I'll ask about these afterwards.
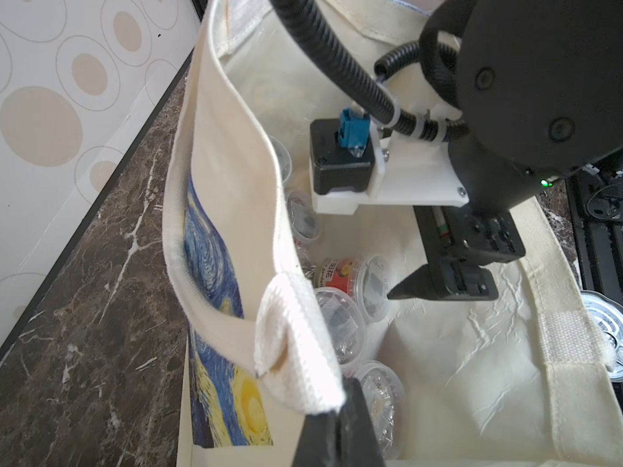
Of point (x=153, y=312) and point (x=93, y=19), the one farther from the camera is point (x=93, y=19).
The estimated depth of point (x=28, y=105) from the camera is seventeen inches.
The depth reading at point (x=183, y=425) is fourteen inches.
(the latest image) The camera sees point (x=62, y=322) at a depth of seventeen inches.
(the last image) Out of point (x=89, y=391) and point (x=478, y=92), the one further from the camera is point (x=89, y=391).
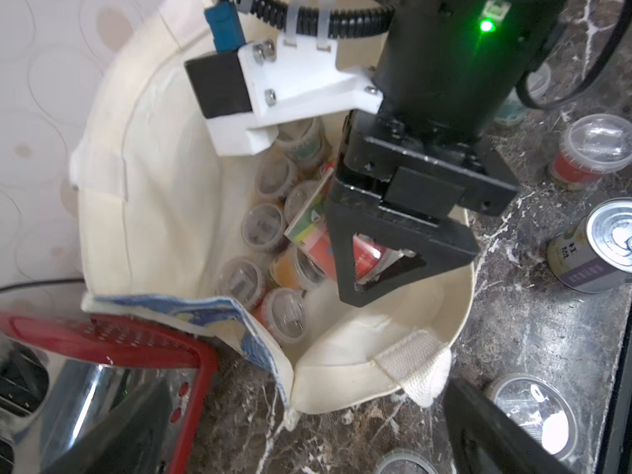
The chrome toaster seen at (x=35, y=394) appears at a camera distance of ten inches.
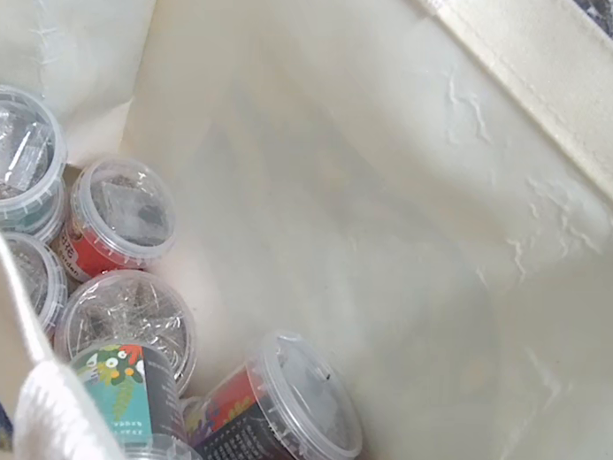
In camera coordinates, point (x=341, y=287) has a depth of eleven inches.
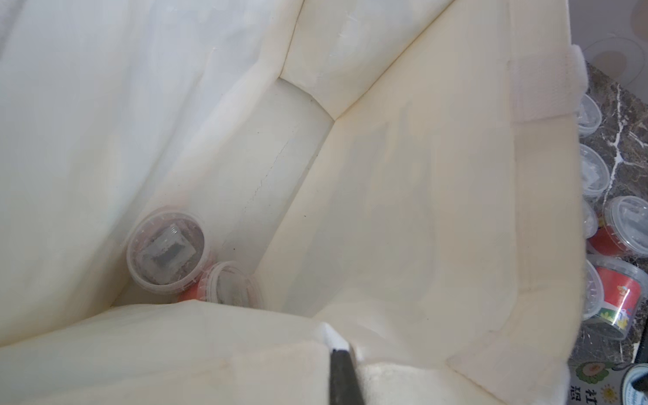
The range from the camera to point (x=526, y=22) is six inches.
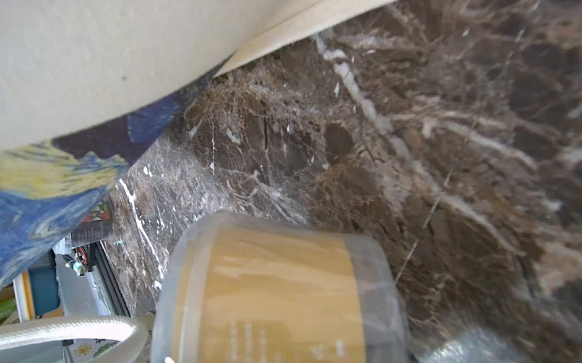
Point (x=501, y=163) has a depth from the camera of four inches.
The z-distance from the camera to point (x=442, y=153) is four inches.
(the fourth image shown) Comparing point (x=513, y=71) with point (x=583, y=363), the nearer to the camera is point (x=513, y=71).
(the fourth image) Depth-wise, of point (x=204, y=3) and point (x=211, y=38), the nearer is point (x=204, y=3).
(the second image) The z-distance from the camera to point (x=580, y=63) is seventeen inches.
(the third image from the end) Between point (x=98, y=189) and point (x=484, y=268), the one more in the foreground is point (x=484, y=268).
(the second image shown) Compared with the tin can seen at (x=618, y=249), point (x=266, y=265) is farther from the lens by five inches.
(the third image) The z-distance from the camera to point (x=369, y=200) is ten inches.
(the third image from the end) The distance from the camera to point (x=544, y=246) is nine inches.
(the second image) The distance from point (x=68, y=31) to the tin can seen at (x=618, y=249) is twenty-eight inches.
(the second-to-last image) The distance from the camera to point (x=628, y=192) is seventeen inches.
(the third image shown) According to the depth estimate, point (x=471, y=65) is eight inches from the camera.
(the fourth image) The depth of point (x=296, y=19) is eleven inches.
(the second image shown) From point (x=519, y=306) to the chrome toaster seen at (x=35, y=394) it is twenty-one inches.
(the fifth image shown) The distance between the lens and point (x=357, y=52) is five inches.
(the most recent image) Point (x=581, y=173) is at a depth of three inches.
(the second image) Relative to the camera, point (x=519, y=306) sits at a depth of fourteen inches.
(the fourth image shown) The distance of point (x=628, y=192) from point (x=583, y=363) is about twelve inches.
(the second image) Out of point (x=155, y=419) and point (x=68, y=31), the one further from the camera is point (x=68, y=31).
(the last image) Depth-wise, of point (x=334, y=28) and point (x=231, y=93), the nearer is point (x=334, y=28).
